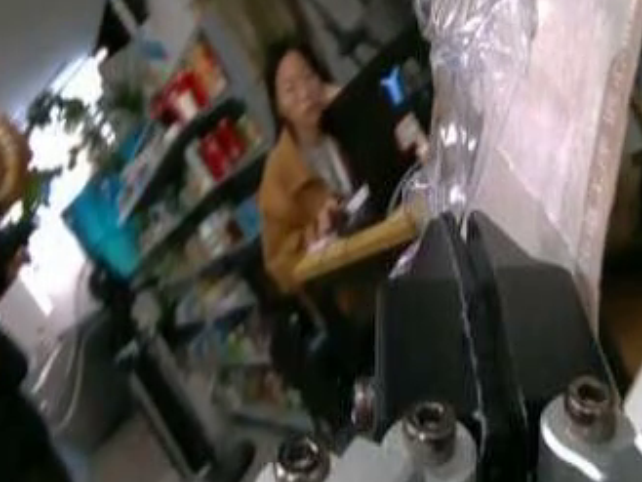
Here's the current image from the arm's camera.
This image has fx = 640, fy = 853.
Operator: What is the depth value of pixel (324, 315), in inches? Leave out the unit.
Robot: 80.2
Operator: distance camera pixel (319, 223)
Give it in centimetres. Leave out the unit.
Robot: 192.7
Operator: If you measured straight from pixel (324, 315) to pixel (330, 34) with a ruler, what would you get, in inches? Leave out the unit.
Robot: 73.2
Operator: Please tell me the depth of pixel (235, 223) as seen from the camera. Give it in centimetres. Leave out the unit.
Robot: 303.9
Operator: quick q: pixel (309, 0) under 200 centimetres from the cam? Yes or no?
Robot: no
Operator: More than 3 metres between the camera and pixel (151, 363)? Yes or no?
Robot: yes
